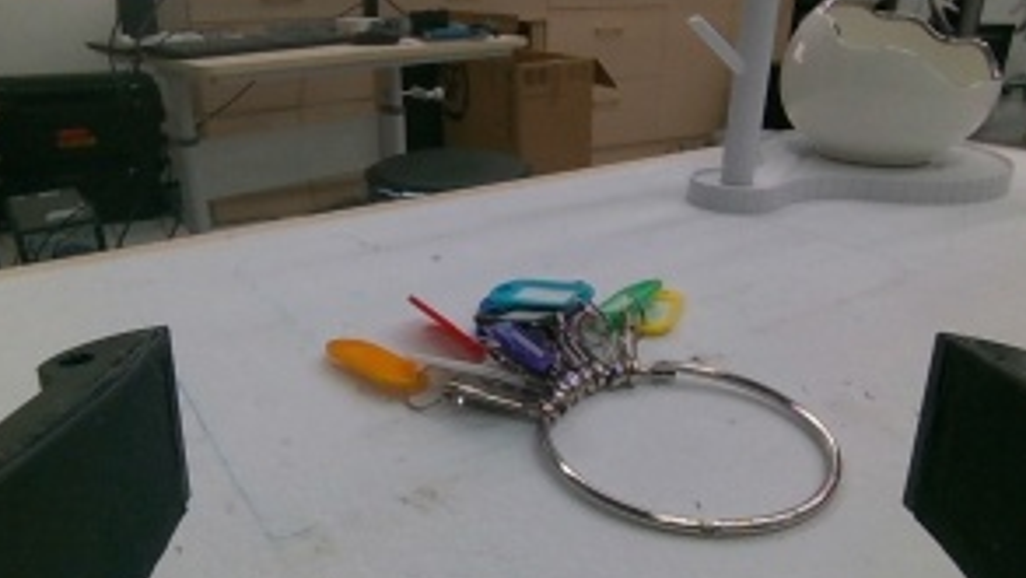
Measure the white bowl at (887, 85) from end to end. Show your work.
Real size ≈ 12.8 cm
Edges: (788, 47), (973, 130)
Apparent size = √((973 − 788)² + (130 − 47)²) = 203 px
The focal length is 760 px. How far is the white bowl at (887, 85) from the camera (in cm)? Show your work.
Depth = focal length × real size / apparent size = 760 × 12.8 / 203 = 47.9 cm
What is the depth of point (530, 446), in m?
0.23
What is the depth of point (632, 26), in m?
2.98
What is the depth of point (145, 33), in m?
1.69
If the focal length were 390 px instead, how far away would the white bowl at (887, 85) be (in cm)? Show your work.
Depth = focal length × real size / apparent size = 390 × 12.8 / 203 = 24.6 cm
